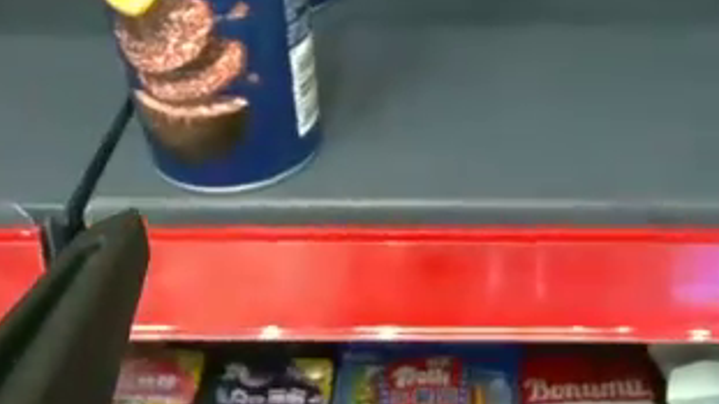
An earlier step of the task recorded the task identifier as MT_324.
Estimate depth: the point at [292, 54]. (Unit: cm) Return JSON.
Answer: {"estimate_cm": 26.0}
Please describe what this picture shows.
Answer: The picture shows a dark blue can with food printed on its label standing on a grey surface with a red front edge, above a row of colourful packages, with a black gripper part at the left.
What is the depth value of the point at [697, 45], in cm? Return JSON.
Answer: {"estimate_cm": 34.4}
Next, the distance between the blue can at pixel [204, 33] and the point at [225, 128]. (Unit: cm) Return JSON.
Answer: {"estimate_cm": 3.3}
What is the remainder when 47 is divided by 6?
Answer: The remainder is 5.
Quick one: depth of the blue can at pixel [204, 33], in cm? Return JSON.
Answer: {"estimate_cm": 24.2}
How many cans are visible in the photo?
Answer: One can
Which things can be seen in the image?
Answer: A blue can, a grey surface, a red strip, several colourful packages and a black gripper part are in view.
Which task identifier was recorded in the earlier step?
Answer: MT_324
